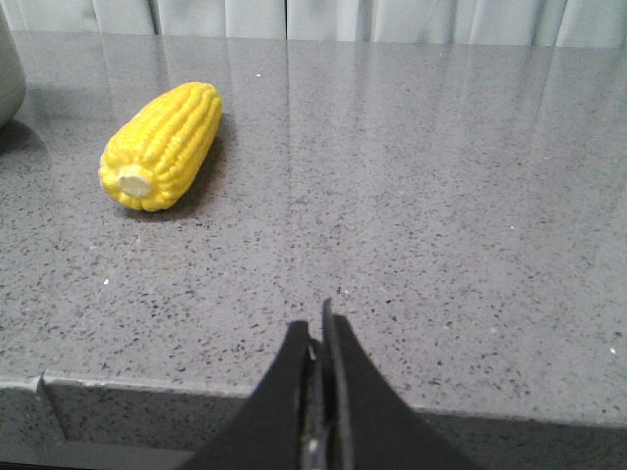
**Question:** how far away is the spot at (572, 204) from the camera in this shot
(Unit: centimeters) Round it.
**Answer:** Approximately 31 centimeters.

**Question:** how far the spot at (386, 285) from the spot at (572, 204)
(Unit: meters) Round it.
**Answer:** Around 0.15 meters, point to point.

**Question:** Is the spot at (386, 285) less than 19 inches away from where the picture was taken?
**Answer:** Yes.

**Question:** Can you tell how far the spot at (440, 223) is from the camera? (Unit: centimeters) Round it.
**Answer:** The depth is 28 centimeters.

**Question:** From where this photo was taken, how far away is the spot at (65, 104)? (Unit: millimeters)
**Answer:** 459 millimeters or so.

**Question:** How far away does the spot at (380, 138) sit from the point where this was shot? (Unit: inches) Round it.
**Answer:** Estimated at 16 inches.

